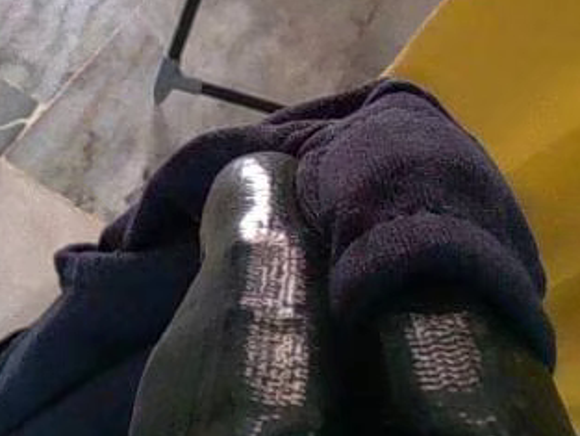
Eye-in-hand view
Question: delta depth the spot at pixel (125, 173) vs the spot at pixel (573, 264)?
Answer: Close to 0.382 meters.

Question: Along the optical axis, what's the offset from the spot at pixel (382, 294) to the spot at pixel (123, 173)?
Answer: 0.854 meters farther.

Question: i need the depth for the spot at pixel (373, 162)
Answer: Looks like 0.074 meters.

